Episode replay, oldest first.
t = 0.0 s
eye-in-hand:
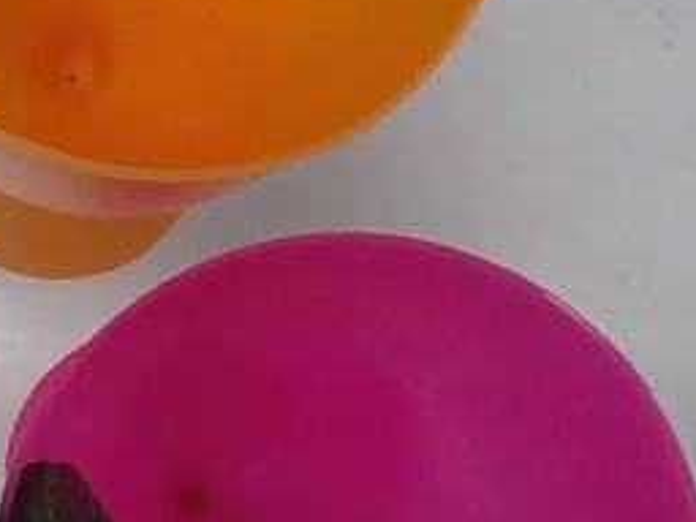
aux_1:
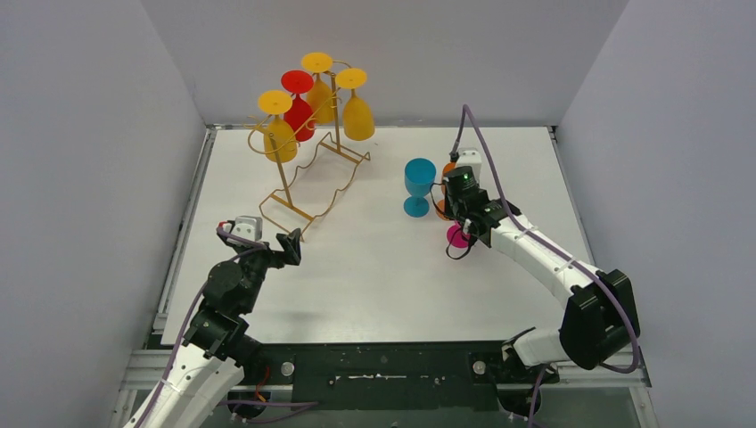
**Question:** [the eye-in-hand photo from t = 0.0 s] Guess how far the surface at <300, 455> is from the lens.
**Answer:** About 0.160 m

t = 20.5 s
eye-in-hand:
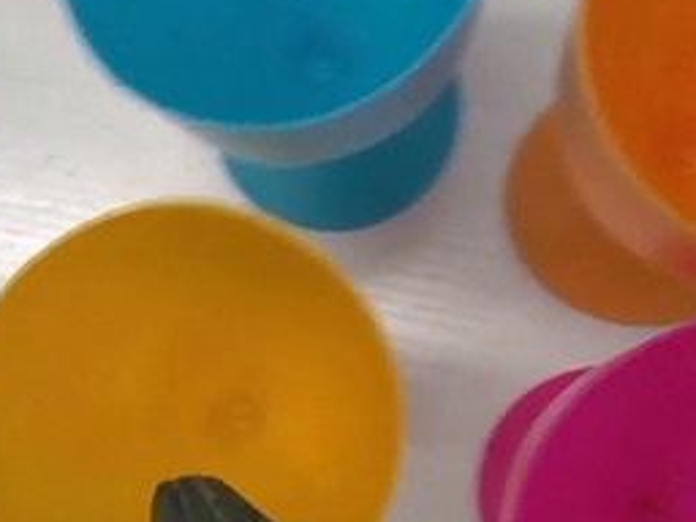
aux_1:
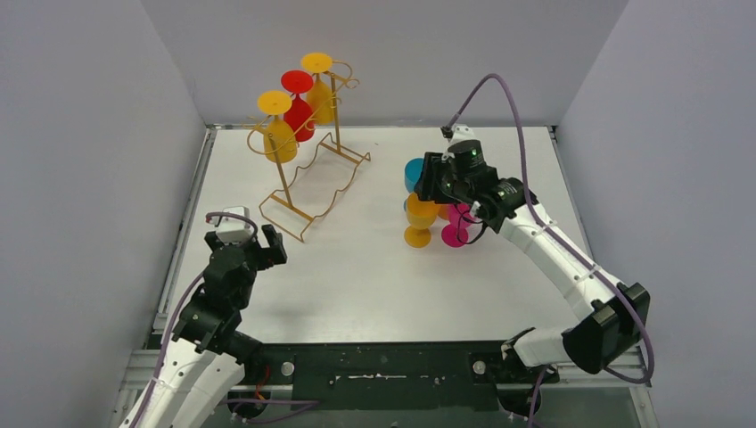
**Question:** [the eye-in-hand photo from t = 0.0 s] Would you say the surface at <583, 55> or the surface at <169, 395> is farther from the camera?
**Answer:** The surface at <583, 55>

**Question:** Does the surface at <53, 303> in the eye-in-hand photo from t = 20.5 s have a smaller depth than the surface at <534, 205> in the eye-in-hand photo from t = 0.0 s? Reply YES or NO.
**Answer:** YES

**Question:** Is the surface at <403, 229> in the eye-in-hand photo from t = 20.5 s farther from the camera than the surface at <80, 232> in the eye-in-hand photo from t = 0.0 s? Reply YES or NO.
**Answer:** YES

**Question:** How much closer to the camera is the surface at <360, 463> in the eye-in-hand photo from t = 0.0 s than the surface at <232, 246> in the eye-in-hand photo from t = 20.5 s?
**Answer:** 0.068 m

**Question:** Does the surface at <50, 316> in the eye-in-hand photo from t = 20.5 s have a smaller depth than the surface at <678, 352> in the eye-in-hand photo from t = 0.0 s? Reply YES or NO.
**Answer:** YES

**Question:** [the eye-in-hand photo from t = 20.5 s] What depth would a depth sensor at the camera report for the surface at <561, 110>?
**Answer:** About 0.239 m

